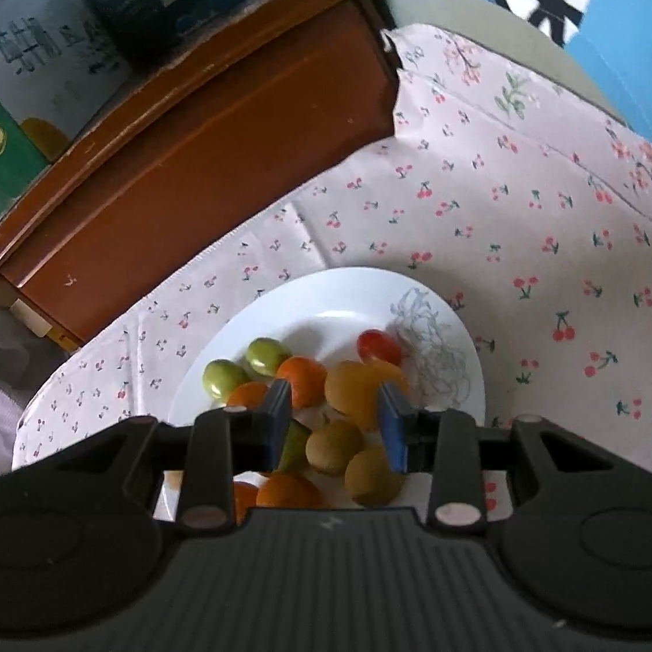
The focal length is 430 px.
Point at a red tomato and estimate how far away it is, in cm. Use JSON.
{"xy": [378, 345], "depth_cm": 22.3}
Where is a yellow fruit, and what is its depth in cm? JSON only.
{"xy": [354, 386], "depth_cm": 21.1}
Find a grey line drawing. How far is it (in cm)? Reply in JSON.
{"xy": [429, 357], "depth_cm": 21.7}
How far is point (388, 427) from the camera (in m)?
0.110
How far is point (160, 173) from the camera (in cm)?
34.2
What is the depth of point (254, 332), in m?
0.290
